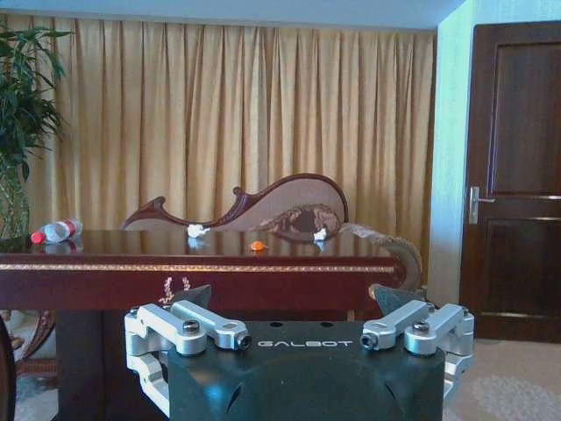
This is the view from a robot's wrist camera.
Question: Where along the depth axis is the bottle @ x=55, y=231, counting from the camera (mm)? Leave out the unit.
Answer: 1011

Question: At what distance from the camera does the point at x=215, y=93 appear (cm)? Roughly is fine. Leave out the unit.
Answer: 297

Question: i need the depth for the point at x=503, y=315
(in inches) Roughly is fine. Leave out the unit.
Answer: 88

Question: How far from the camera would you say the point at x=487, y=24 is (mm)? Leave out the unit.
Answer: 2130

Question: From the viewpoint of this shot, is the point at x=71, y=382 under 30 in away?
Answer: no

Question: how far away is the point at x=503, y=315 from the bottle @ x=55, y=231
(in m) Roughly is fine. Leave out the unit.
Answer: 2.56

